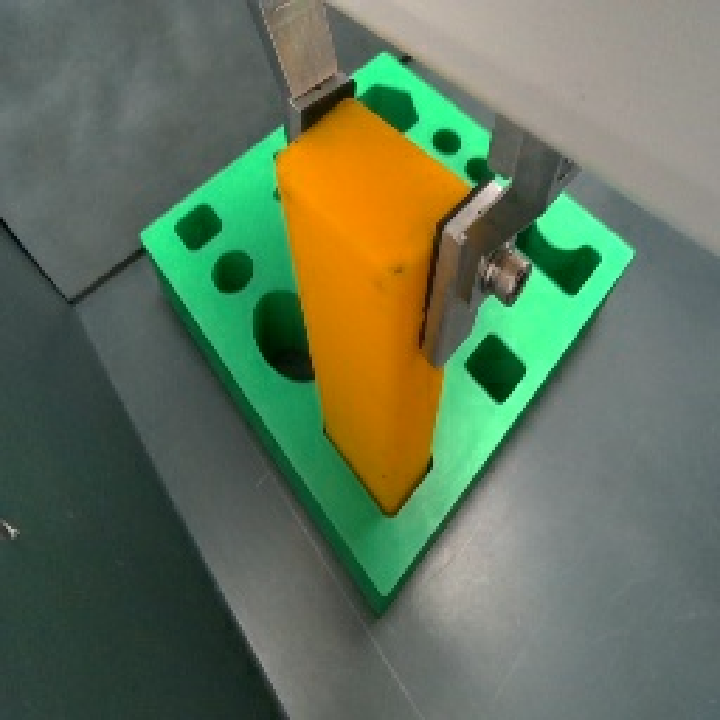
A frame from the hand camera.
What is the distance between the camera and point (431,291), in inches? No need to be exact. roughly 5 in
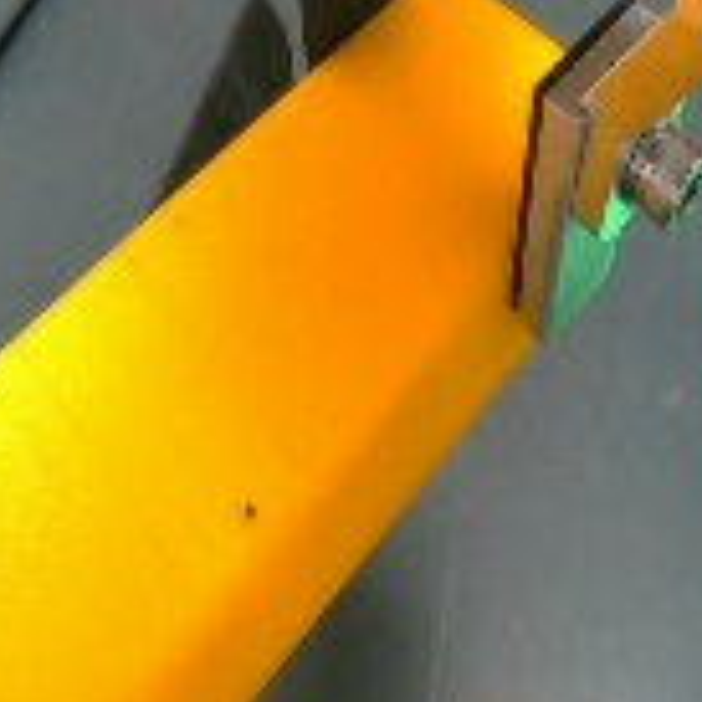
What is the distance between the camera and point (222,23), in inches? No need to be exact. roughly 16 in
